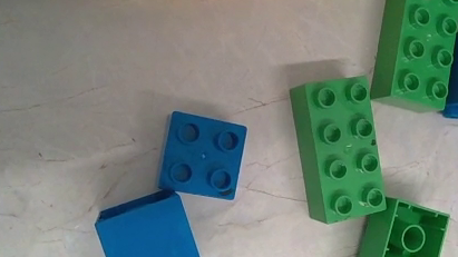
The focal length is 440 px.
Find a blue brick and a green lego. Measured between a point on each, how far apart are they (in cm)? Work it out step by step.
Blue brick: at (145, 236), depth: about 16.0 cm
Green lego: at (331, 108), depth: about 19.5 cm
Difference across the image: about 8.9 cm
Depth difference = 19.5 - 16.0 = 3.5 cm
Total distance = sqrt(difference across the image^2 + depth difference^2) = sqrt(8.9^2 + 3.5^2) = 9.6 cm
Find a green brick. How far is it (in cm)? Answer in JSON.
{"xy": [400, 247], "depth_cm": 20.7}
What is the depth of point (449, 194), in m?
0.239
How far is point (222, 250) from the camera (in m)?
0.200
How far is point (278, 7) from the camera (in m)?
0.208
